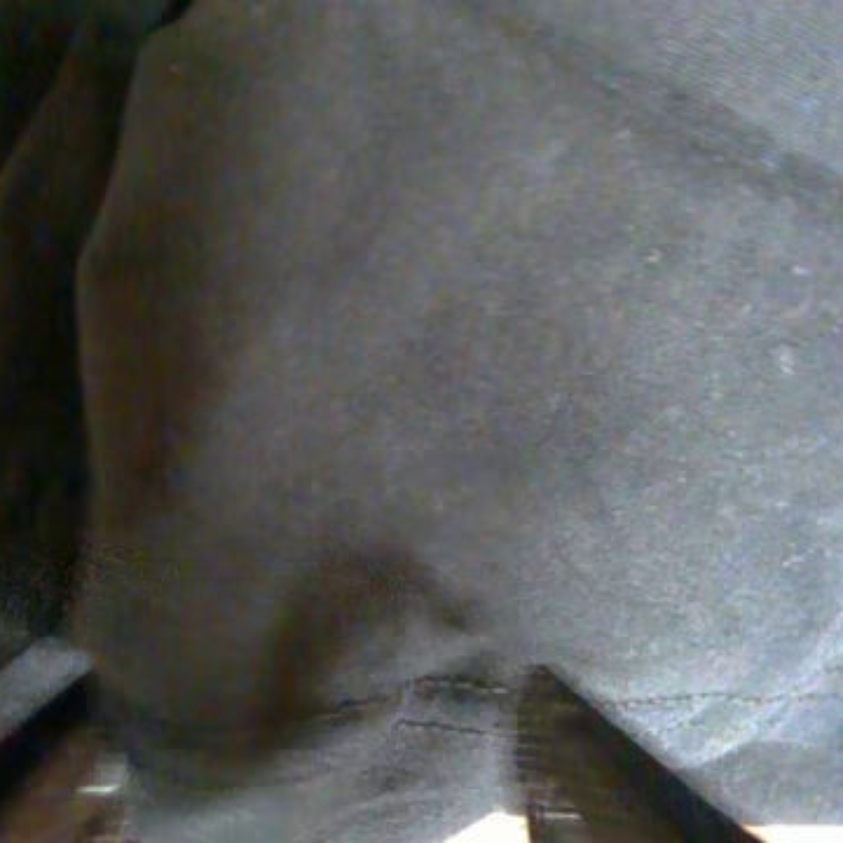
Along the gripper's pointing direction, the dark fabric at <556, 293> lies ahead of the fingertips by 2.2 cm.
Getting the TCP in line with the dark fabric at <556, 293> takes 2.9 cm right and 4.5 cm up.
